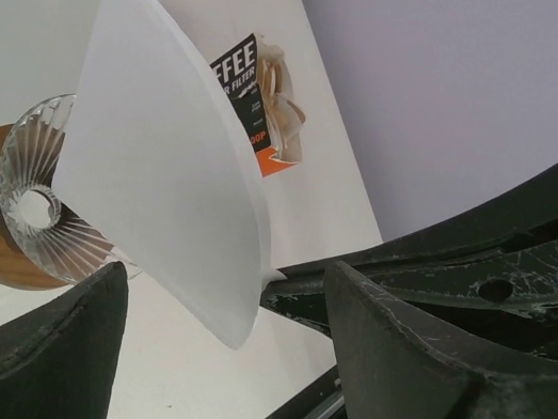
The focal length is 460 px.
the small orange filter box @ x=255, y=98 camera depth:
467 mm
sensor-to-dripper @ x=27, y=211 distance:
255 mm
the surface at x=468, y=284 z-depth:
151 mm
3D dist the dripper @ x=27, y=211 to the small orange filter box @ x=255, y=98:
270 mm
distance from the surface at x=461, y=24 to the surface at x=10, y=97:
682 mm
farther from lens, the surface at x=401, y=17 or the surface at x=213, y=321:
The surface at x=401, y=17
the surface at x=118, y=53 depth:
136 mm
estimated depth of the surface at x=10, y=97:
399 mm
